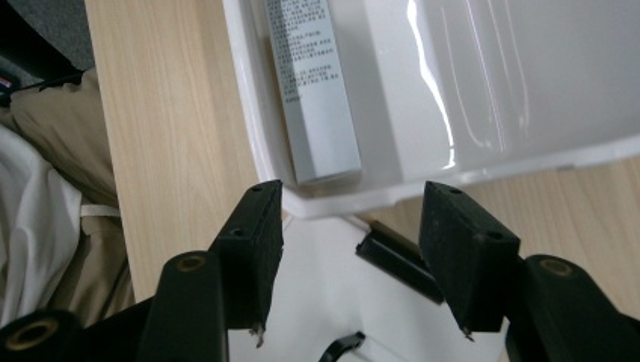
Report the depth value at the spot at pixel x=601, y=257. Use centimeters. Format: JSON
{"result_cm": 24.9}
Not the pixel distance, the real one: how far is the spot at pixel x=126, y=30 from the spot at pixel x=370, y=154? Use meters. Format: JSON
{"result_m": 0.238}
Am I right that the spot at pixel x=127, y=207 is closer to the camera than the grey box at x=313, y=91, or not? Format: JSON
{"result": false}
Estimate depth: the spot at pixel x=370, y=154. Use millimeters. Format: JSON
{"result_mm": 263}
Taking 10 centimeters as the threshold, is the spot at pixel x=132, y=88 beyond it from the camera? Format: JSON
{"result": true}
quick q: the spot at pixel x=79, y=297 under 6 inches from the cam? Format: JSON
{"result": false}
